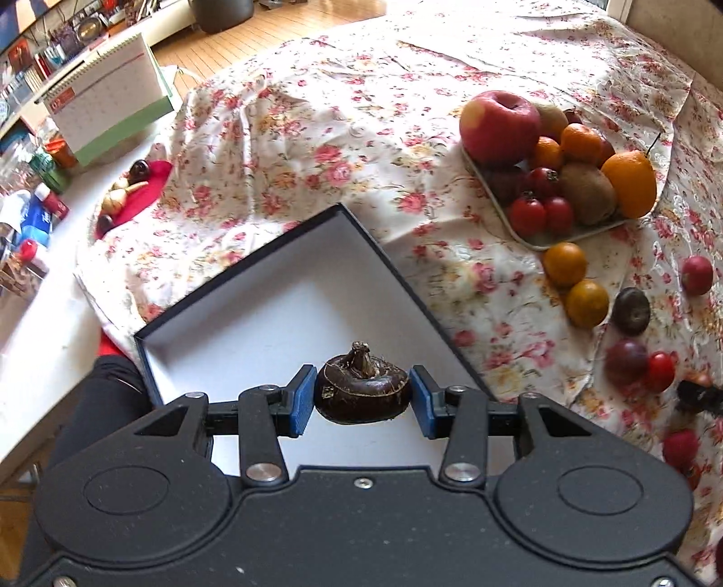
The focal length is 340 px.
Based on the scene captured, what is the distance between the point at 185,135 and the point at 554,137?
21.46 inches

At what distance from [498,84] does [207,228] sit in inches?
16.69

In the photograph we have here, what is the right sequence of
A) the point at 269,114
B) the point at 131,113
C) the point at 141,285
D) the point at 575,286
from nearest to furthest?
the point at 575,286
the point at 141,285
the point at 269,114
the point at 131,113

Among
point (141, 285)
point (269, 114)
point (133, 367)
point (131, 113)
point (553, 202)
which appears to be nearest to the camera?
point (553, 202)

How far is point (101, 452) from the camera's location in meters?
0.053

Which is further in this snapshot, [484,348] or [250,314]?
[250,314]

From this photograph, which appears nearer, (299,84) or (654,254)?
(654,254)

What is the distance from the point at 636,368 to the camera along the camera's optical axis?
0.633 ft

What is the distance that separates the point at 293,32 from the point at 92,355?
5.751 feet

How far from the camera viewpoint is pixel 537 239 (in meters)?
0.260

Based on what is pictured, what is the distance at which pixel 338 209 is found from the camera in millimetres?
274

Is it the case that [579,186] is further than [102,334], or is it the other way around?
[102,334]

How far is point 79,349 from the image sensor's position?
368 mm

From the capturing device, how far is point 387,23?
21.43 inches

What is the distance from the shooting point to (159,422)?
0.243ft

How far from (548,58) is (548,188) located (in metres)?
0.352

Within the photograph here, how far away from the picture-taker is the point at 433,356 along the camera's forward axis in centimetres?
25.1

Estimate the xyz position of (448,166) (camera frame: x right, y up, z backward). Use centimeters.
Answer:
(7.6, 11.6, -28.3)

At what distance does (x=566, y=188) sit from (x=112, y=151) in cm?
80.8

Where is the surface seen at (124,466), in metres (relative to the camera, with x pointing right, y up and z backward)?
(-0.051, -0.037, -0.051)

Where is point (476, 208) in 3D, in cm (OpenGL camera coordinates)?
(9.4, 7.3, -26.9)

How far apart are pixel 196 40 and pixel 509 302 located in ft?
7.798

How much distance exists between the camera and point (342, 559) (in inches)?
1.56
